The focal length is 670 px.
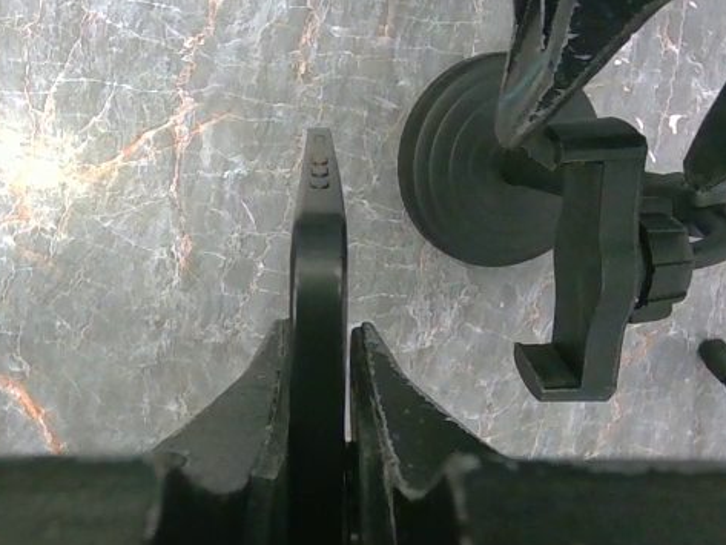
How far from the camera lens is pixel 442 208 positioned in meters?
0.35

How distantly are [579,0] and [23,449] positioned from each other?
0.33 m

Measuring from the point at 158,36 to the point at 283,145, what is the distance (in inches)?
2.99

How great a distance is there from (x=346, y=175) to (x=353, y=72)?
5.1 centimetres

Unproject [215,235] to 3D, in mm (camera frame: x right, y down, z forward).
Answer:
(-74, -19, 330)

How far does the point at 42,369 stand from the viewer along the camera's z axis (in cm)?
32.4

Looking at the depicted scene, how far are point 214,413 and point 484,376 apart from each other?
0.32 meters

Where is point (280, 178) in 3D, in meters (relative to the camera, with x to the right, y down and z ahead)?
(-0.042, -0.047, 0.330)

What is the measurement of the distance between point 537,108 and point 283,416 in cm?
9.7

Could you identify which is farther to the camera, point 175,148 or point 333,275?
point 175,148

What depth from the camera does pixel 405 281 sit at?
0.36 m

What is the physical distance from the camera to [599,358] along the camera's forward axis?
0.604ft

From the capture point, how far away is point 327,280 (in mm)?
86

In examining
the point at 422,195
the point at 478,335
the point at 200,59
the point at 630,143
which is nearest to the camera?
the point at 630,143

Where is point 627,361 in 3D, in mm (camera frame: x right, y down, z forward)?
(164, 55, 420)

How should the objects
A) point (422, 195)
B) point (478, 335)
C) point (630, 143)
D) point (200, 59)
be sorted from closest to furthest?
1. point (630, 143)
2. point (200, 59)
3. point (422, 195)
4. point (478, 335)

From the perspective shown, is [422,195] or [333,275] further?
[422,195]

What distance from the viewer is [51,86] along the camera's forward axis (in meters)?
0.29

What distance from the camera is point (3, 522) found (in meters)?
0.03

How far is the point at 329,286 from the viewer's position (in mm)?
86

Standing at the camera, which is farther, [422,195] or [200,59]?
[422,195]

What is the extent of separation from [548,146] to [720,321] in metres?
0.32

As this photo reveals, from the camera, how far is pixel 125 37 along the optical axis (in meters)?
0.29
